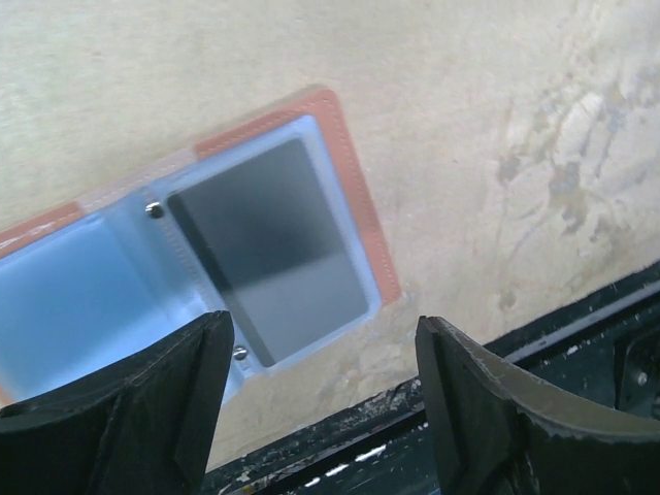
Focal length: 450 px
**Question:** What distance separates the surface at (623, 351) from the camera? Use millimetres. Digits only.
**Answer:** 317

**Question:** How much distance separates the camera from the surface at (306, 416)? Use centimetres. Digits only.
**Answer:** 23.0

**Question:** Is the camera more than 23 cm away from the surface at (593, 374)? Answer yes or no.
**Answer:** yes

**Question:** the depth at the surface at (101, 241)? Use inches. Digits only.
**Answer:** 6.0

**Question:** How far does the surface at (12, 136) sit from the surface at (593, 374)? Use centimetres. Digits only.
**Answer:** 36.8

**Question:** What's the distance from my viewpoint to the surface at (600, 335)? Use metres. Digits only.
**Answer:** 0.311

